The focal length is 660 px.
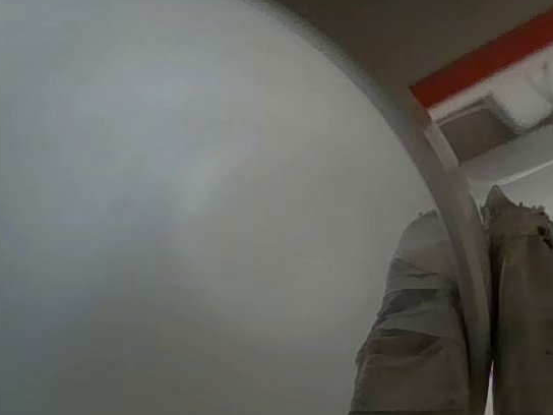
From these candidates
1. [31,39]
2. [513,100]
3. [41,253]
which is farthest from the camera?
[513,100]

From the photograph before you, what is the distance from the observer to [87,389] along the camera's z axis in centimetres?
16.1

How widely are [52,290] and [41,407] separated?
0.026m

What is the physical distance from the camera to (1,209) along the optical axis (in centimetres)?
15.6

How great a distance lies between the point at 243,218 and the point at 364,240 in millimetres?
32

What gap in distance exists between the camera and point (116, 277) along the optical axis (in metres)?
0.167

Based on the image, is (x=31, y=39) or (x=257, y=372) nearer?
(x=31, y=39)

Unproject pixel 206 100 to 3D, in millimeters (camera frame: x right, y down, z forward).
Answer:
(-14, -23, 153)

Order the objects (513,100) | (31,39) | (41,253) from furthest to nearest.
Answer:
(513,100) → (41,253) → (31,39)

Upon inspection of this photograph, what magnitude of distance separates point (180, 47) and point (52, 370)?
79 mm

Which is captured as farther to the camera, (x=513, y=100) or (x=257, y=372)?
(x=513, y=100)

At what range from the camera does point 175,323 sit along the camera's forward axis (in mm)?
169

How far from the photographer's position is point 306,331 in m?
0.160

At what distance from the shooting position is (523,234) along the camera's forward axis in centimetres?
10.3

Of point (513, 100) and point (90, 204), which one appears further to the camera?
point (513, 100)

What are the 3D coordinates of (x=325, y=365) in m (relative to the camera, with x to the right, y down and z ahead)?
(0.012, 0.038, 0.156)

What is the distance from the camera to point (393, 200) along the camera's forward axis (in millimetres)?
147

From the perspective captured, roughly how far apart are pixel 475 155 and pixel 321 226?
27.1cm

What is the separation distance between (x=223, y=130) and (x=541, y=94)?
279mm

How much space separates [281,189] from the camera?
0.160m

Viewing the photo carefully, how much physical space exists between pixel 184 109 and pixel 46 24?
0.033 m

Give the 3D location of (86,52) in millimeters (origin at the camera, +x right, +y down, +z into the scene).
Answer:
(-36, -30, 141)

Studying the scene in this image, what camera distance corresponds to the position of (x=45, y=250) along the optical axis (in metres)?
0.161
